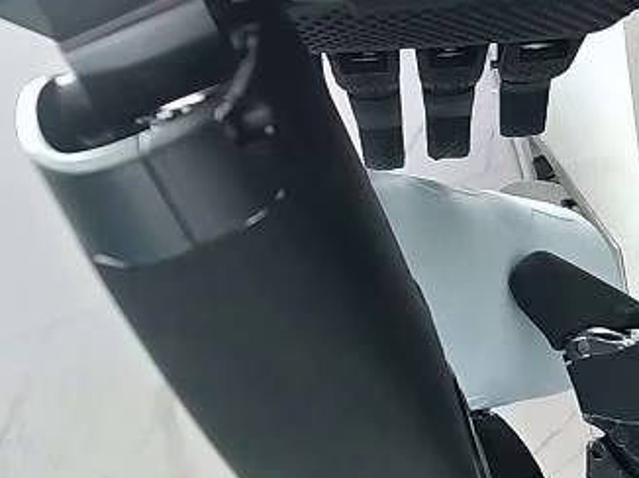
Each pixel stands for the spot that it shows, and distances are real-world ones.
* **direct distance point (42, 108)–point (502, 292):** 6.0 inches
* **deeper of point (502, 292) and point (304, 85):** point (502, 292)
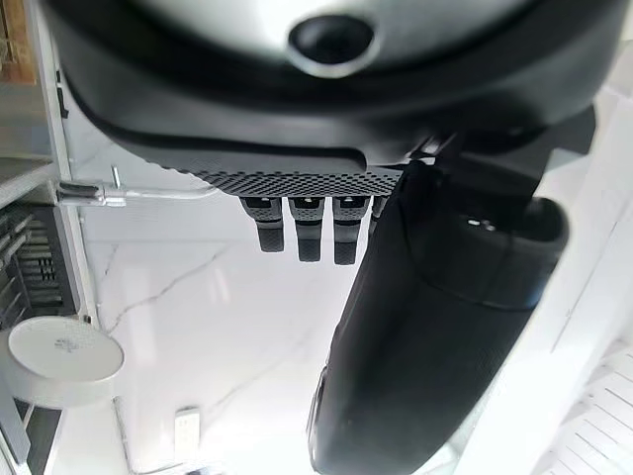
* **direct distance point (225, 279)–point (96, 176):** 15.0 inches
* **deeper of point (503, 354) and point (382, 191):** point (382, 191)
